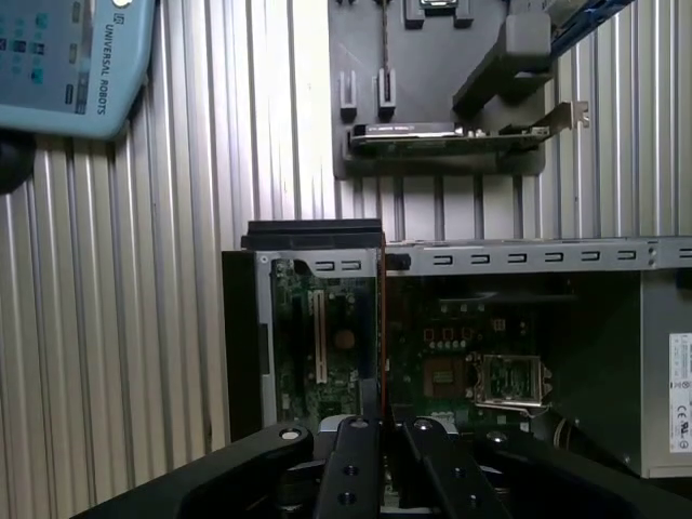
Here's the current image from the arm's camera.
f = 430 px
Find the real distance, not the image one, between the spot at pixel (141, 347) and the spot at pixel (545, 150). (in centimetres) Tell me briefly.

Roughly 44.6 cm in a straight line.

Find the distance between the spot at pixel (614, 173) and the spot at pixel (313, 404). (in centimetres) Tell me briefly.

Straight line: 37.5 cm.

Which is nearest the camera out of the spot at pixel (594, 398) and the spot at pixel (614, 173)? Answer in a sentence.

The spot at pixel (594, 398) is the nearer one.

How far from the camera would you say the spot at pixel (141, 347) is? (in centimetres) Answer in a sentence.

Its depth is about 42.3 cm.

